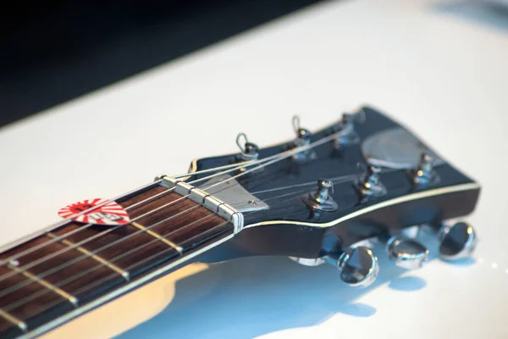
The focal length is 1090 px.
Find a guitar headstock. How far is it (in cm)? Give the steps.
Pixel: (342, 196)
Endpoints: (187, 178), (474, 201)
Span in pixels = sqrt((474 - 187)**2 + (201 - 178)**2) = 288 px
Physical span ~ 13.3 cm
Distance = focal length * physical span / span in pixels = 1090 * 13.3 / 288 = 50.3 cm
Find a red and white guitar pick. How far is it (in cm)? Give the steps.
Pixel: (96, 213)
Endpoints: (59, 210), (128, 214)
Span in pixels = sqrt((128 - 59)**2 + (214 - 210)**2) = 69 px
Physical span ~ 2.8 cm
Distance = focal length * physical span / span in pixels = 1090 * 2.8 / 69 = 44.2 cm
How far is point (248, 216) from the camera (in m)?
0.46
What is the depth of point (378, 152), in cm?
53.6
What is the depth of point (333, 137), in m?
0.54
